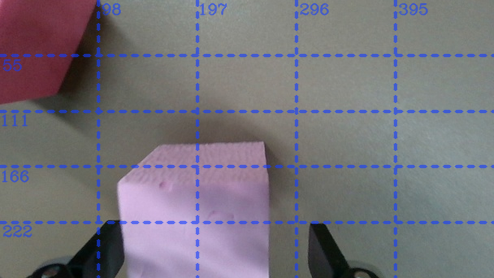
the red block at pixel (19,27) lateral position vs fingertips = Left by 7.7 cm
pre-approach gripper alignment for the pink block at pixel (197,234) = Left by 0.5 cm, up by 2.1 cm
